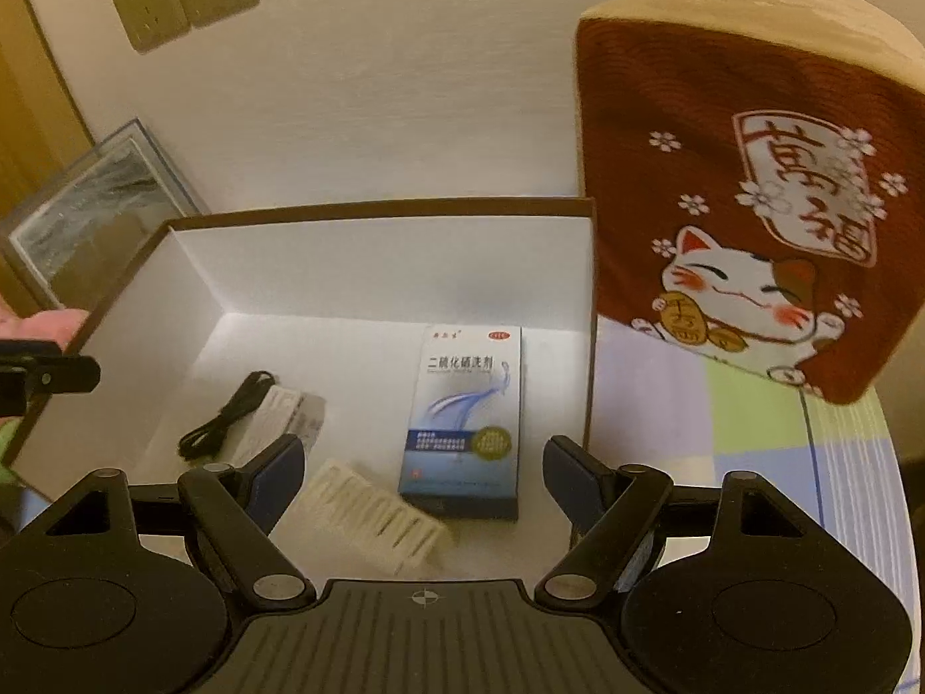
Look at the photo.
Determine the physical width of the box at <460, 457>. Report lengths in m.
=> about 0.062 m
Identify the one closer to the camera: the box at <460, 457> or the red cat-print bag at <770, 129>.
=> the red cat-print bag
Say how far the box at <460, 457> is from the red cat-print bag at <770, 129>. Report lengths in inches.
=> about 9.3 in
